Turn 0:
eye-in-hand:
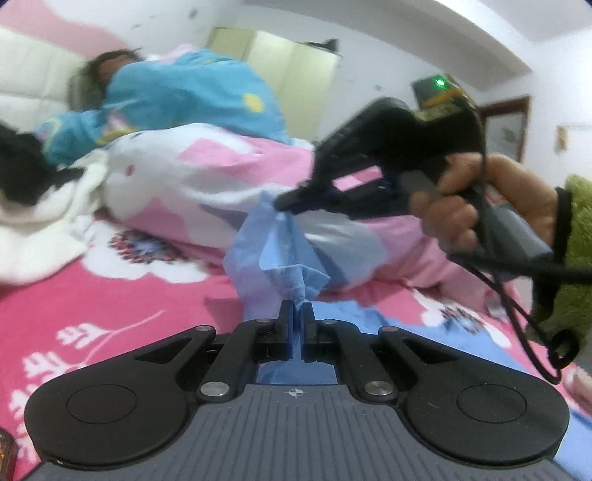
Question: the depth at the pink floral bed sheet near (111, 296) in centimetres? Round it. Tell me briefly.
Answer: Depth: 24 cm.

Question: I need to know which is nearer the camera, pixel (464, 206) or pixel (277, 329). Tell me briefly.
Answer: Pixel (277, 329).

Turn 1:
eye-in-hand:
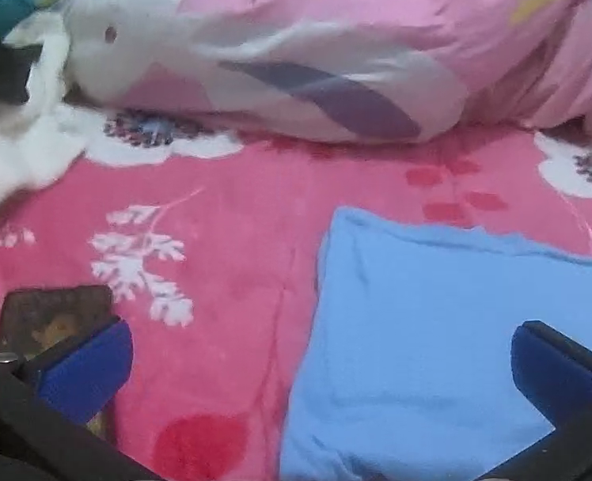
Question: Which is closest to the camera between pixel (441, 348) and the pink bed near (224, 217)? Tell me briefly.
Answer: Pixel (441, 348).

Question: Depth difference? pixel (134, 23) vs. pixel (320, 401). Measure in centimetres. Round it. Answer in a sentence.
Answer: My estimate is 33 cm.

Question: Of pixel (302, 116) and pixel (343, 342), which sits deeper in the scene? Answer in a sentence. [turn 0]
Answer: I think pixel (302, 116).

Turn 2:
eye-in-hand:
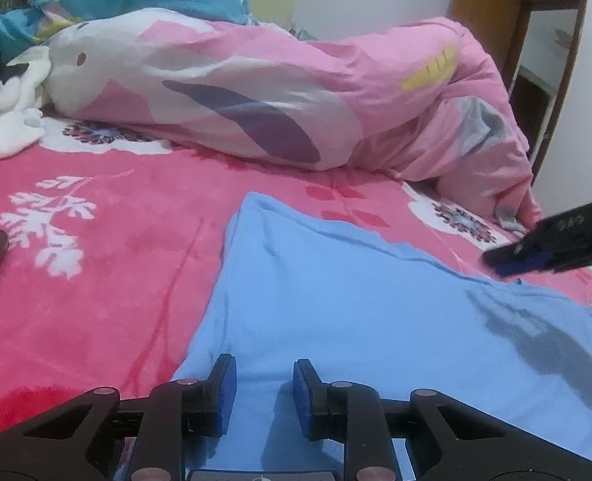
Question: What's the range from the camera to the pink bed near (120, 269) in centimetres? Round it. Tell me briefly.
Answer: 19 cm.

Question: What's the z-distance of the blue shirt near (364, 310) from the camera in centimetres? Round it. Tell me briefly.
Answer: Roughly 23 cm.

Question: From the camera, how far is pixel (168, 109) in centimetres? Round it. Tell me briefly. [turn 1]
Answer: Depth: 69 cm.

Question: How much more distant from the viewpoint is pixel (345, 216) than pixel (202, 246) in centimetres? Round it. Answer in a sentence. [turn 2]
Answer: That's about 19 cm.

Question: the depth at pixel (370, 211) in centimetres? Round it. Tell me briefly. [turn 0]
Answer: Somewhere near 24 cm.

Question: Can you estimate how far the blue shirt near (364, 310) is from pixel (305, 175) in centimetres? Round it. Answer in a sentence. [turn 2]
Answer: My estimate is 33 cm.

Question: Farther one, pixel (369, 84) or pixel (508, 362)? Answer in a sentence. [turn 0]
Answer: Pixel (369, 84) is further away.

